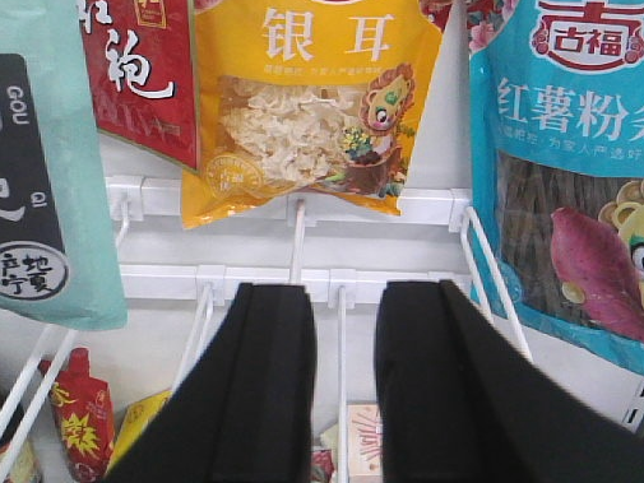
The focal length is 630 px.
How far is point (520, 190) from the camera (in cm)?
48.1
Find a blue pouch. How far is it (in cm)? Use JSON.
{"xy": [605, 112], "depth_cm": 41.4}
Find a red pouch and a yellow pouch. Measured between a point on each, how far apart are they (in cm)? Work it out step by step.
Red pouch: pixel (80, 396), depth ≈ 63.3 cm
Yellow pouch: pixel (318, 49), depth ≈ 41.2 cm
Difference across the image ≈ 39.4 cm
Depth difference = 63.3 - 41.2 = 22.1 cm
Straight-line distance = sqrt(difference across the image^2 + depth difference^2) = sqrt(39.4^2 + 22.1^2) = 45.2 cm
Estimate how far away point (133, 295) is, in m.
0.585
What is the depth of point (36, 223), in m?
0.233
